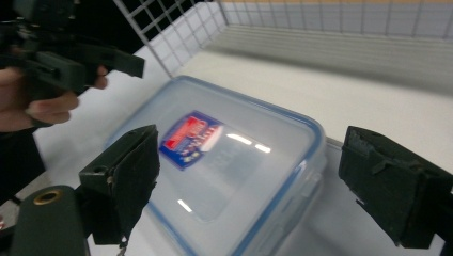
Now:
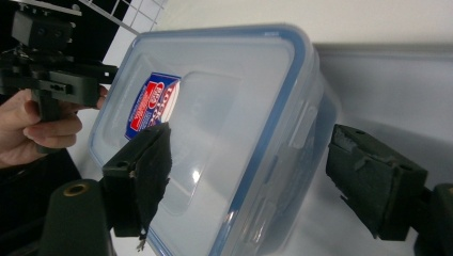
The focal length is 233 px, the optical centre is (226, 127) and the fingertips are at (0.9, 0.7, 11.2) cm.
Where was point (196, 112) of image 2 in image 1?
[229, 159]
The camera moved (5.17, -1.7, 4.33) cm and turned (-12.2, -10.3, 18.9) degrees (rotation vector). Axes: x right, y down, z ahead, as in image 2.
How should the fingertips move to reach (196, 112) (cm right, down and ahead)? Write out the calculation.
Match in image 1: (229, 159)
Lens distortion: small
Without the rotation = (229, 159) rotated by (12.2, 10.3, -18.9) degrees = (273, 100)
Shift in x = 273 − 196 = 77 px
Pixels from centre = 273 − 226 = 47 px
Depth = (focal length × move right − pixels from centre × move ahead) / shift = (233 × 5.17 − 47 × 4.33) / 77 = (1204.61 − 203.51) / 77 = 1001.1 / 77 = 13.0 cm
Right of the camera = (x − centre x) × depth / focal length = (196 − 226) × 13.0 / 233 = -1.7 cm
Down from the camera = (y − centre y) × depth / focal length = (112 − 127) × 13.0 / 233 = -0.8 cm
Offset = (right, down, depth) − fingertips = (-1.7, -0.8, 13.0) − (0.9, 0.7, 11.2) = (-2.6, -1.5, 1.8) cm
Between the fingers? no
